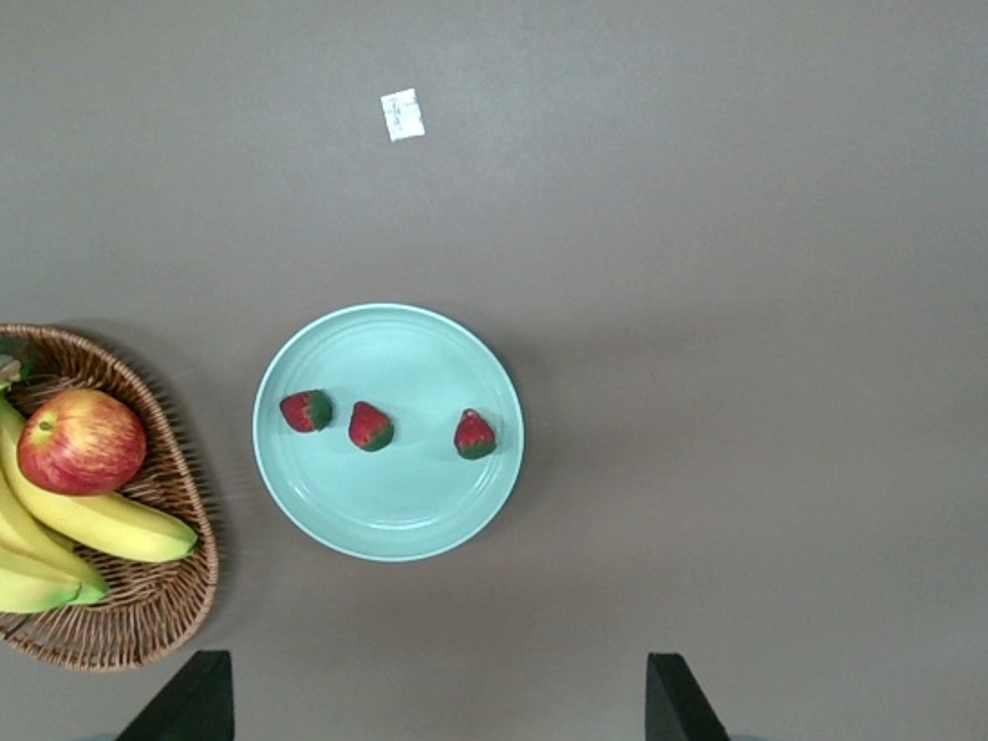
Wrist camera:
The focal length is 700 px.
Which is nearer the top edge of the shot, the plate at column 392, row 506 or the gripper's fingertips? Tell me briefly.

The plate at column 392, row 506 is nearer the top of the shot than the gripper's fingertips.

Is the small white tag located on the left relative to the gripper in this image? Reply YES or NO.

YES

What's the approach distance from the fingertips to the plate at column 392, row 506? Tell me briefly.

Estimated 38.2 centimeters.

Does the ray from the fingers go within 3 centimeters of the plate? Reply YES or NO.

NO

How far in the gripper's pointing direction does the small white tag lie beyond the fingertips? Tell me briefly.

Around 33.5 centimeters to go.

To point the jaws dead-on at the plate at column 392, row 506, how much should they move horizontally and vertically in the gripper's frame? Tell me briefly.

Move the gripper 6.3 centimeters left and 5.2 centimeters down.

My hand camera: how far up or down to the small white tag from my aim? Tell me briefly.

It's 23.1 centimeters up.

